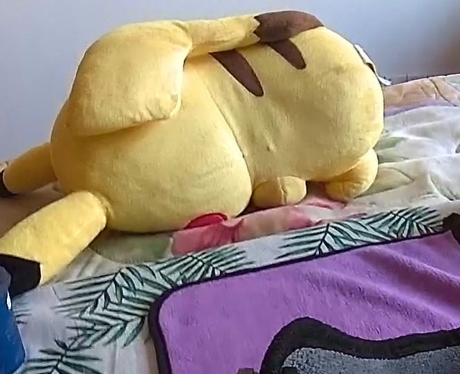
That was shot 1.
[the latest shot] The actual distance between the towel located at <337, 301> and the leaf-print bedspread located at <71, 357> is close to 20.5 cm.
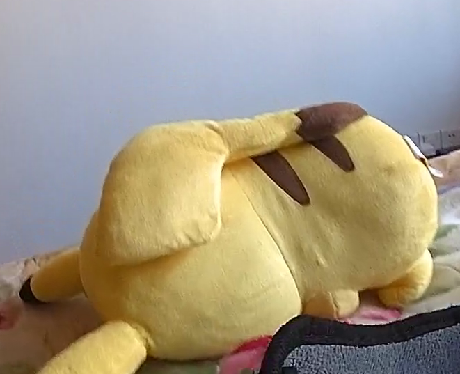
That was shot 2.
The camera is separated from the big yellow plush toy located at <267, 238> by 50.1 cm.
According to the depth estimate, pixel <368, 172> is 51.3 cm from the camera.
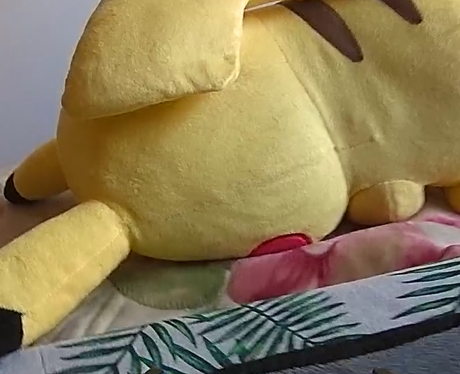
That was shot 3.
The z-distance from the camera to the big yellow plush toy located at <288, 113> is 35.9 cm.
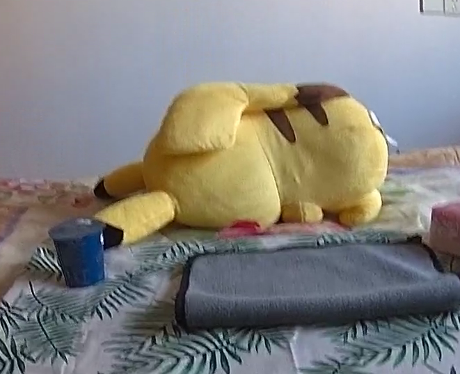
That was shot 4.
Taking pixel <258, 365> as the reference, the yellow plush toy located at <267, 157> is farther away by 37.5 cm.
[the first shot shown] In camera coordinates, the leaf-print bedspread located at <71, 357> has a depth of 35.7 cm.
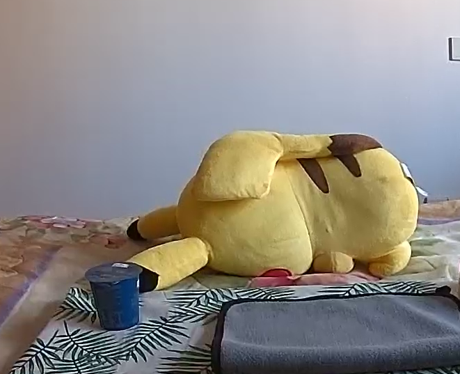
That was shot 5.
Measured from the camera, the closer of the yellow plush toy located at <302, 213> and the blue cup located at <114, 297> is the blue cup.
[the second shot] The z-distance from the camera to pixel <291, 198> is 51.5 cm.
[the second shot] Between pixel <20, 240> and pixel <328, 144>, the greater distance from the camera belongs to pixel <20, 240>.
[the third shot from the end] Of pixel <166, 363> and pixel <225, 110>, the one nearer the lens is pixel <166, 363>.
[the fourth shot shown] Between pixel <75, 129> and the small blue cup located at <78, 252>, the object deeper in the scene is pixel <75, 129>.
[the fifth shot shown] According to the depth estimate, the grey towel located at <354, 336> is 52.9 cm from the camera.
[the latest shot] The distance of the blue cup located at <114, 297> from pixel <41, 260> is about 31.8 cm.
